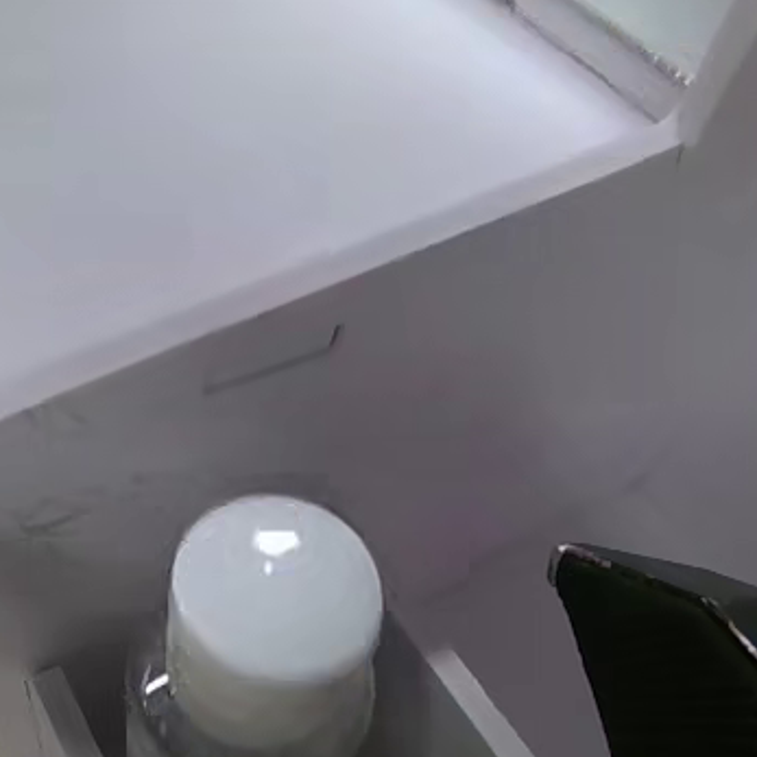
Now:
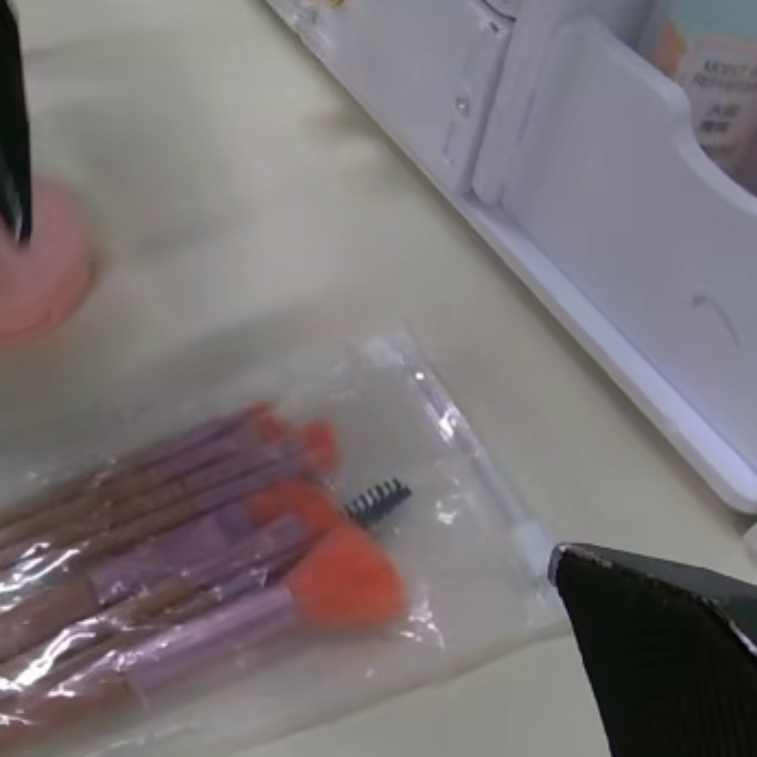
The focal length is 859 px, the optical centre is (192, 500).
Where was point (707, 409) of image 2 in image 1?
out of view
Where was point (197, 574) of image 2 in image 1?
out of view
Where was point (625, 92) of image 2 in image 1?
out of view
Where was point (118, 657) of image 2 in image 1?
out of view
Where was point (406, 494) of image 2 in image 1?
out of view
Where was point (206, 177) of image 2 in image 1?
out of view
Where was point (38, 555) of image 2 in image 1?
out of view
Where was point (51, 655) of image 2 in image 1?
out of view
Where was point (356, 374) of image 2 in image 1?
out of view
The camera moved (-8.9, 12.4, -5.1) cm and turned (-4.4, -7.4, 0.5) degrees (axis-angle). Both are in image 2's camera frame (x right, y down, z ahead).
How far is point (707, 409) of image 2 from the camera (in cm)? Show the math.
Same point in image 1: out of view, so can't triangulate
Depth ≈ 18.8 cm
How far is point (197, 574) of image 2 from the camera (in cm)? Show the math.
Same point in image 1: out of view, so can't triangulate
Depth ≈ 18.2 cm
